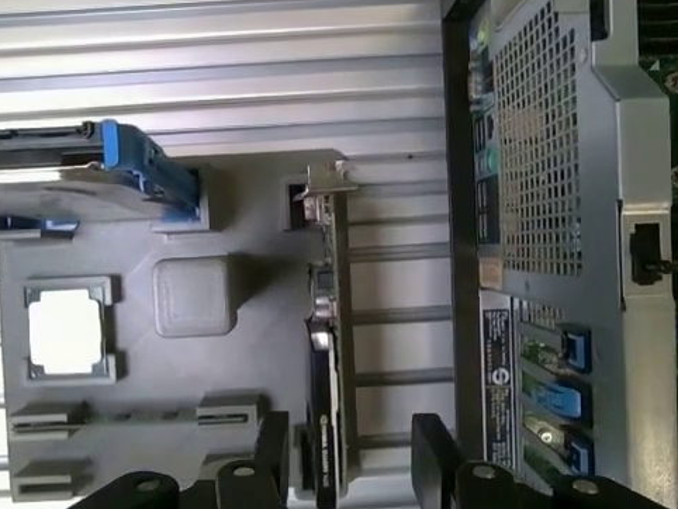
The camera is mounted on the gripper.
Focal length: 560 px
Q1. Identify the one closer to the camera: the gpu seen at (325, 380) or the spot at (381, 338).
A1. the gpu seen at (325, 380)

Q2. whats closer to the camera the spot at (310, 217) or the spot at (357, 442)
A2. the spot at (310, 217)

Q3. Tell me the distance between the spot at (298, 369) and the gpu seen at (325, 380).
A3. 7.7 cm

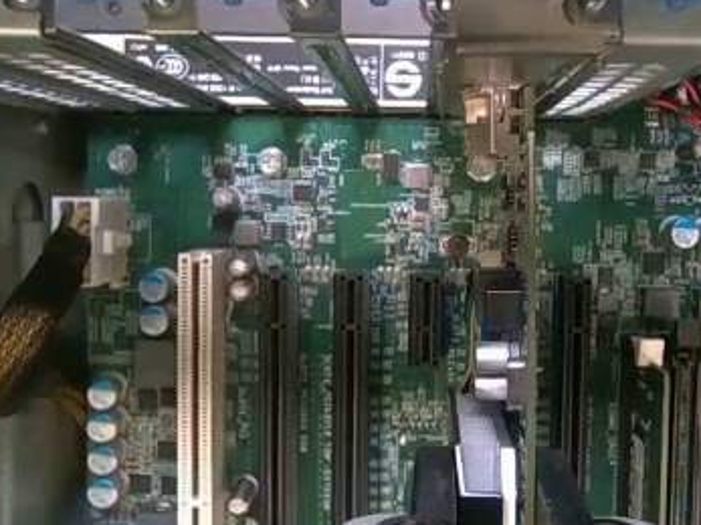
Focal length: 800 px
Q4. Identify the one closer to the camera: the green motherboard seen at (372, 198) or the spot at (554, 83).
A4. the spot at (554, 83)

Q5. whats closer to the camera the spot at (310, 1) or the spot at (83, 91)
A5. the spot at (310, 1)

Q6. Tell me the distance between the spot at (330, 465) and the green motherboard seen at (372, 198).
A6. 7.6 cm

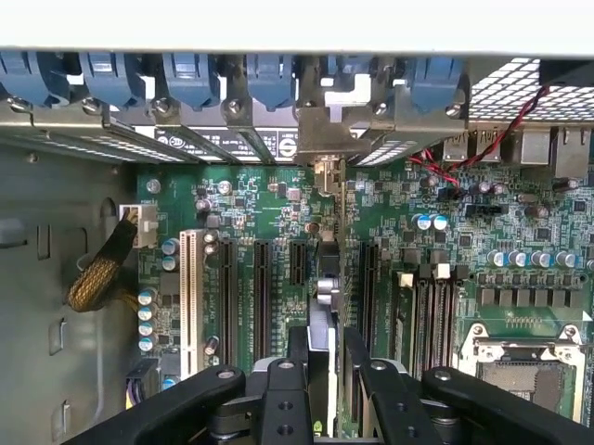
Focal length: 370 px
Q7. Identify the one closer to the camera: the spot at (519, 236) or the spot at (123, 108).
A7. the spot at (123, 108)

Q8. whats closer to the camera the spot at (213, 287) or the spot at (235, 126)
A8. the spot at (235, 126)

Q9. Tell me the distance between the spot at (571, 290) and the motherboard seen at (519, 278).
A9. 2.9 cm

